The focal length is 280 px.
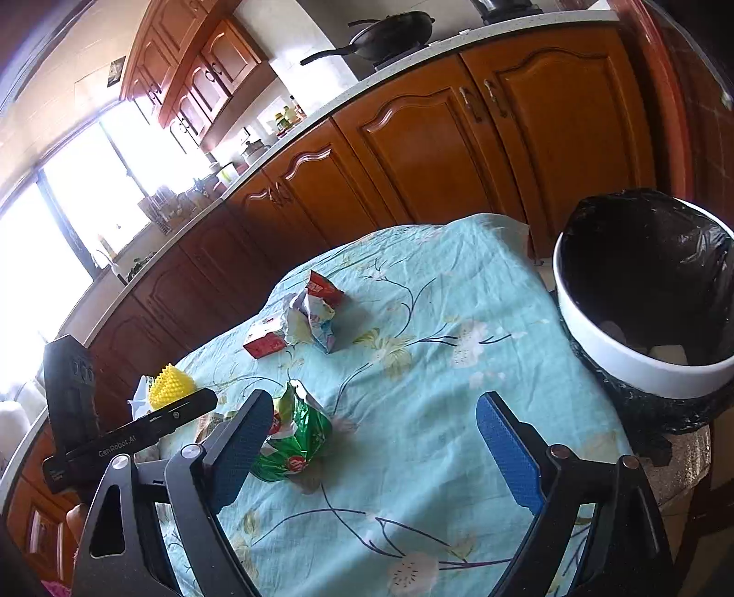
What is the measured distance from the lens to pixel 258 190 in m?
1.128

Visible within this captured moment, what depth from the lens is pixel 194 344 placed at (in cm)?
121.9

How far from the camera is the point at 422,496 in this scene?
0.453 feet

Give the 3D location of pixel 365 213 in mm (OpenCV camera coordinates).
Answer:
(-25, -373, 996)

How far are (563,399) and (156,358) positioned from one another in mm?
1494

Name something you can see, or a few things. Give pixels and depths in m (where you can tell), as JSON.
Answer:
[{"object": "green can", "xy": [294, 441], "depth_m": 0.200}, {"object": "black liner", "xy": [642, 294]}]

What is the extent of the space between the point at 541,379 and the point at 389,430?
0.111 meters

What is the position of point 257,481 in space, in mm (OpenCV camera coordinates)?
(-107, 153, 213)

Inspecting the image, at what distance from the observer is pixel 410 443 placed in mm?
174

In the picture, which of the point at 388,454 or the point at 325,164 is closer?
the point at 388,454

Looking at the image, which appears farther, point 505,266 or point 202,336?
point 202,336

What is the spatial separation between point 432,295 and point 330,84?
3.688 ft

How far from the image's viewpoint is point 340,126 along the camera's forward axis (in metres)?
0.746

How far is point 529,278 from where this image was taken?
0.719ft

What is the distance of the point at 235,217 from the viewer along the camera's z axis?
135.4cm

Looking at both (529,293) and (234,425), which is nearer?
(234,425)

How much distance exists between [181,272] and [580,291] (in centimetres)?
148.8

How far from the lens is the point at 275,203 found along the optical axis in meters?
1.146
